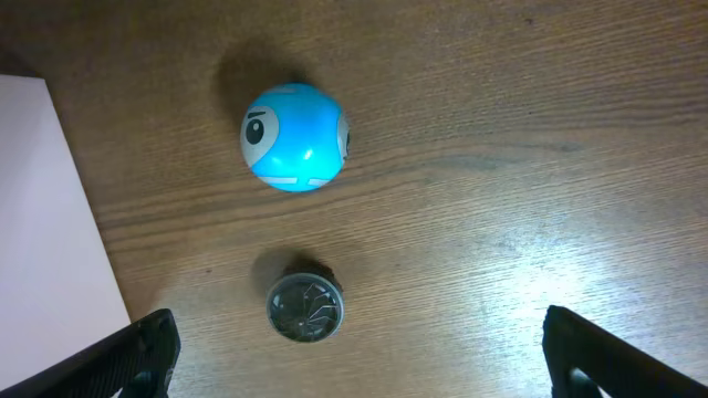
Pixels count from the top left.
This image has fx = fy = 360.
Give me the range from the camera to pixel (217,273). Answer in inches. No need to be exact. 10 inches
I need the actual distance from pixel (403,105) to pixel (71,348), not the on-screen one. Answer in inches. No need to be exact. 10 inches
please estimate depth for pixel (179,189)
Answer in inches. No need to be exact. 10 inches
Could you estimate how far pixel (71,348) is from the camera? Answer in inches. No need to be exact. 9 inches
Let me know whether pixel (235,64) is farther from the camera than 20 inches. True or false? False
